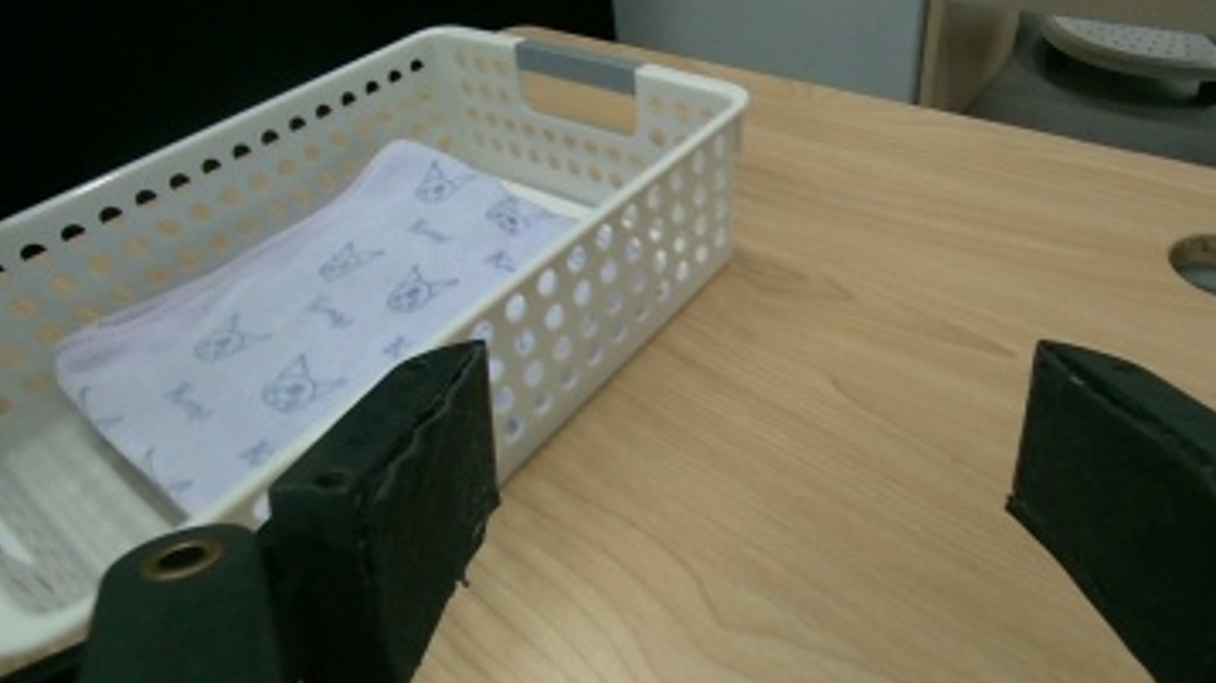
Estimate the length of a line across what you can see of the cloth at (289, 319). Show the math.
Real size ≈ 18.8 cm
Opposite edges: (109, 440), (499, 180)
Size in pixels = sqrt((499 - 109)^2 + (440 - 180)^2) = 469 px
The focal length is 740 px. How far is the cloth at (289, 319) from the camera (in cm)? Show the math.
Distance from the camera = focal length * real size / size in pixels = 740 * 18.8 / 469 = 29.7 cm
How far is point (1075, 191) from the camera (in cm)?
37.8
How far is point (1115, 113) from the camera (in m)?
1.55
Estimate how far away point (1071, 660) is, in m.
0.21
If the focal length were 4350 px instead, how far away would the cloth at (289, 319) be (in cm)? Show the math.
Distance from the camera = focal length * real size / size in pixels = 4350 * 18.8 / 469 = 174.4 cm
